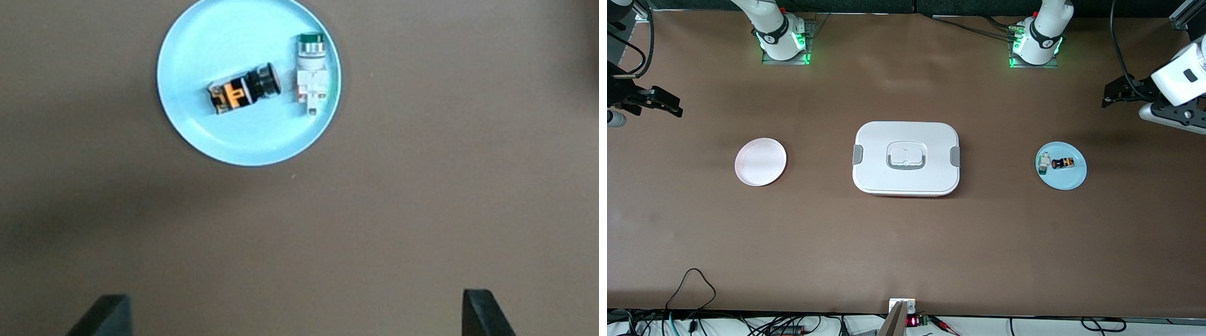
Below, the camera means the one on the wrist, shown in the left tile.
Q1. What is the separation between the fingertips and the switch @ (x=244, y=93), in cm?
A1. approximately 40.7 centimeters

